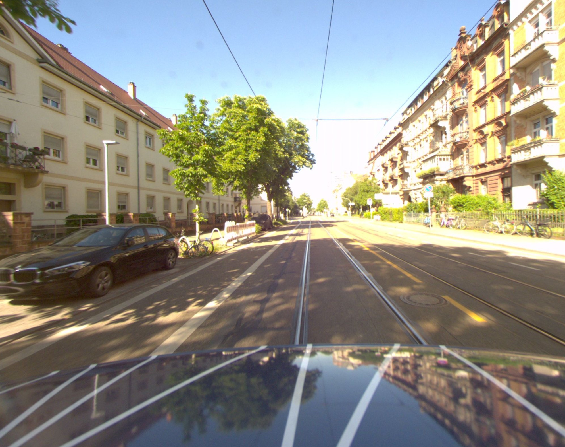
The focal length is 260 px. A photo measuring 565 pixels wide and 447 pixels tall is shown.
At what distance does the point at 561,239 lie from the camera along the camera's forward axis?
32.8ft

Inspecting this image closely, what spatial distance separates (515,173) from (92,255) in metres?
26.9

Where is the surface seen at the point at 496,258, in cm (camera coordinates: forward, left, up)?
(767, -694, -113)

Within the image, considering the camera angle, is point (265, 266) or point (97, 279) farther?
point (265, 266)

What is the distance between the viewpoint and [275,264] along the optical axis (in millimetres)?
8880

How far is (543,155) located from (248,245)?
802 inches

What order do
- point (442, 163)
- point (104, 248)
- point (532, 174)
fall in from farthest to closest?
point (442, 163) → point (532, 174) → point (104, 248)

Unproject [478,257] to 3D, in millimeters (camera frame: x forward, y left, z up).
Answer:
(7965, -6538, -1130)

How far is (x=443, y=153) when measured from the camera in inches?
1113

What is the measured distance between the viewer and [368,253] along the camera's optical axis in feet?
31.5

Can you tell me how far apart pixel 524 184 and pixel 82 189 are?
32.1m

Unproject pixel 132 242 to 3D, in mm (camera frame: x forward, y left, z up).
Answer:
(6938, 3679, -454)

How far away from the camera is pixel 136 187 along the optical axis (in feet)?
78.0

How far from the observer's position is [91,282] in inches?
220

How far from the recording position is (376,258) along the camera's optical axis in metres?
8.56

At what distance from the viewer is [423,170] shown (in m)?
30.5

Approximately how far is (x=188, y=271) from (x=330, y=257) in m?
4.80

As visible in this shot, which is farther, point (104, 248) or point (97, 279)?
point (104, 248)

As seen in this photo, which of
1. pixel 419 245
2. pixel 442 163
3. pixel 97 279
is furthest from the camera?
pixel 442 163

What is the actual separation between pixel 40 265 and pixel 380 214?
3955 centimetres

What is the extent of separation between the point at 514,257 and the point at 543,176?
1476 centimetres

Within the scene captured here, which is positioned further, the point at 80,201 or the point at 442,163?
the point at 442,163

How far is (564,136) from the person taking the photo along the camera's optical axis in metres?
14.8
